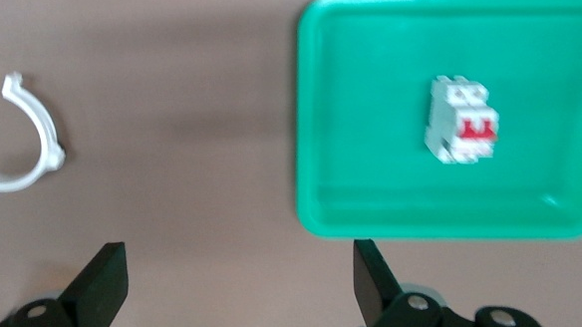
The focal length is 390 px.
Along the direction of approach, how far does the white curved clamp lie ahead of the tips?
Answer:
around 26.3 cm
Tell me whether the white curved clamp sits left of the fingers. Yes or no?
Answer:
yes
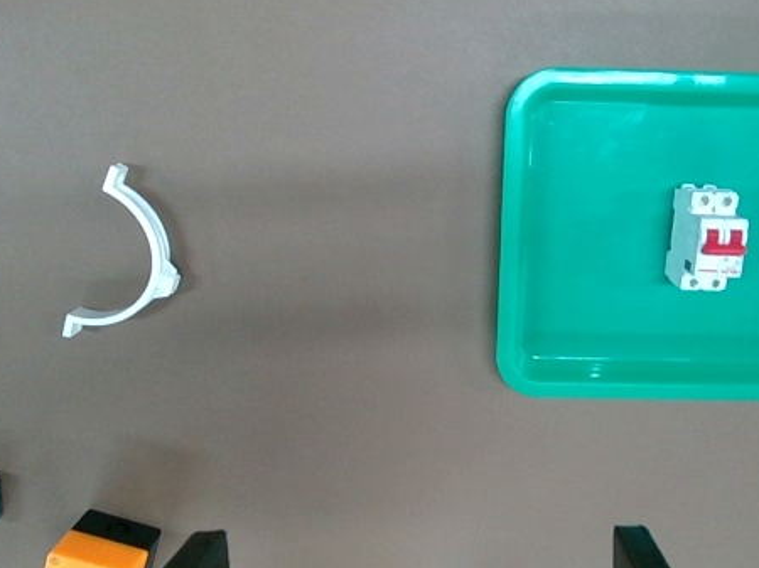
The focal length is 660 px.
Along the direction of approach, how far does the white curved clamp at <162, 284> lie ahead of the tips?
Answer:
around 37.4 cm
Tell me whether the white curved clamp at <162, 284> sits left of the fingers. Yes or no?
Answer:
yes
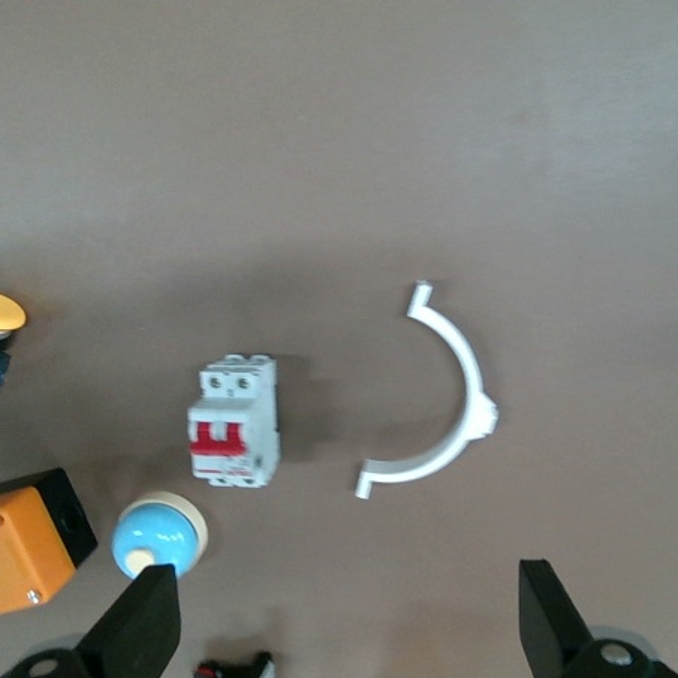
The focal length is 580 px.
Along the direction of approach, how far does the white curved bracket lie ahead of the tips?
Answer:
around 21.3 cm
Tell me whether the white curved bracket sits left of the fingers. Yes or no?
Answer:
no
